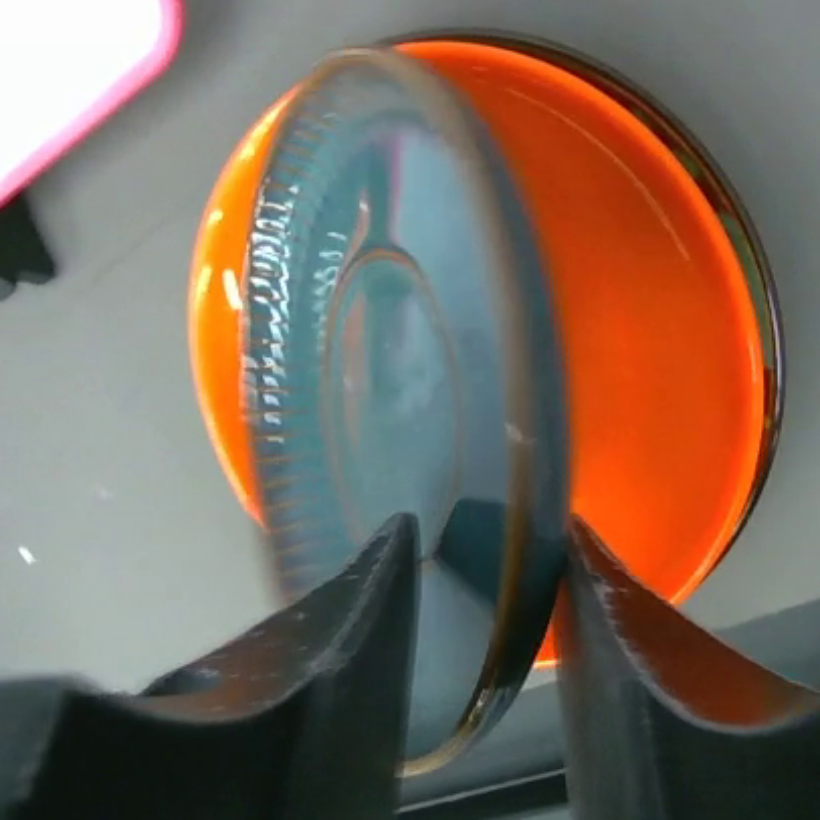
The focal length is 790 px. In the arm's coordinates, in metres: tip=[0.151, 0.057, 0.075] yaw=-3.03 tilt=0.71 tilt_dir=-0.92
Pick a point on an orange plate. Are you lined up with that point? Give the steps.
Orange plate: at (659, 332)
Going straight down, the gripper lands at: (593, 430)
Offset right in the picture ≈ 0.022 m
Offset up in the picture ≈ 0.033 m
Picture right, in the arm's axes = (cos(yaw), sin(yaw)) = (cos(-3.03), sin(-3.03)) = (-0.994, -0.111)
Picture up, in the arm's axes = (-sin(yaw), cos(yaw)) = (0.111, -0.994)
Move = offset right * picture right + offset up * picture up = 0.022 * (-0.994, -0.111) + 0.033 * (0.111, -0.994) = (-0.018, -0.035) m
Target = tip + move = (0.151, 0.057) + (-0.018, -0.035) = (0.133, 0.022) m
Length of the move = sqrt((-0.018)^2 + (-0.035)^2) = 0.039 m
Lined up (within 0.02 m)? 0.039 >= 0.02, so no
